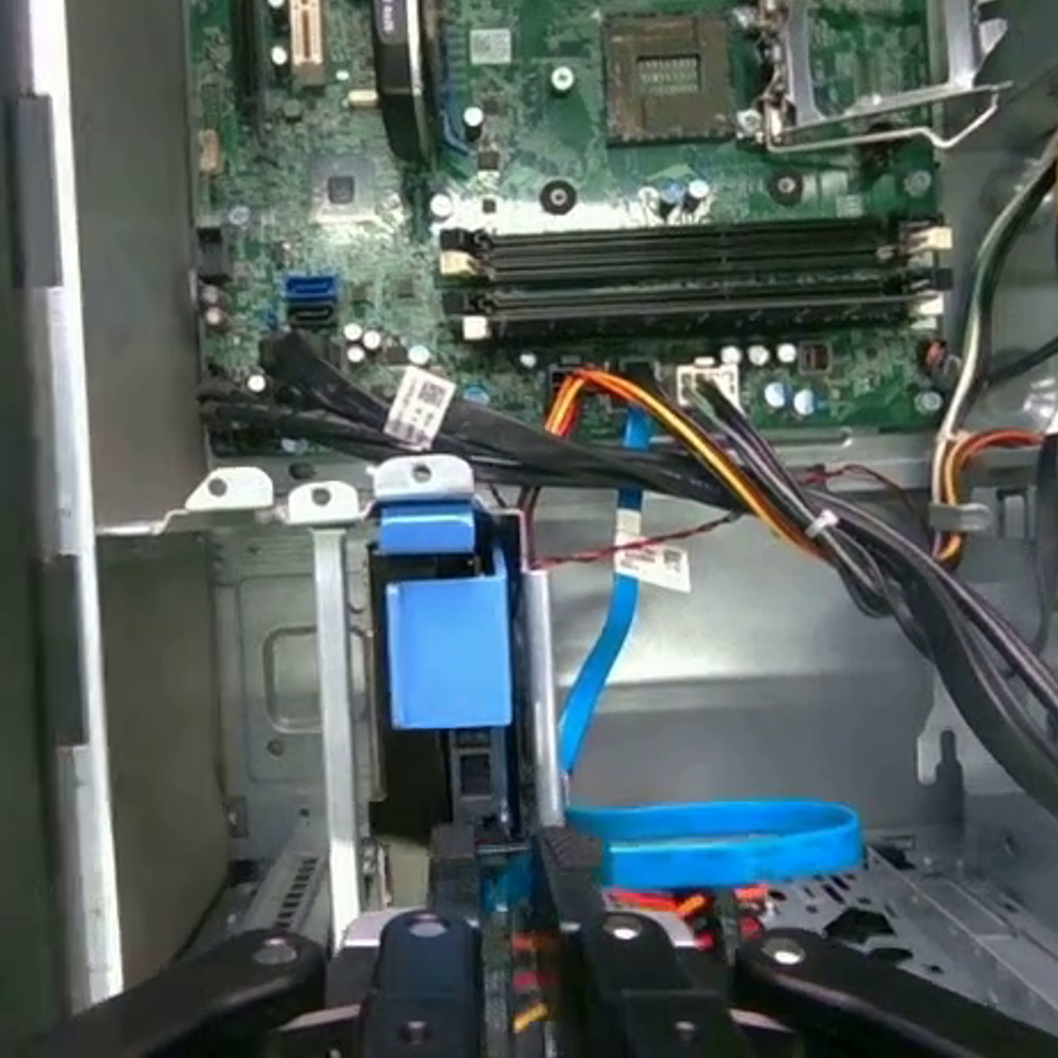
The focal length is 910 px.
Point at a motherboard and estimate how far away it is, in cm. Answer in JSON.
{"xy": [493, 175], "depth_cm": 30.2}
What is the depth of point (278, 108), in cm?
30.1
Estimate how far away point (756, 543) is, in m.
0.319
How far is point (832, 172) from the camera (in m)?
0.300
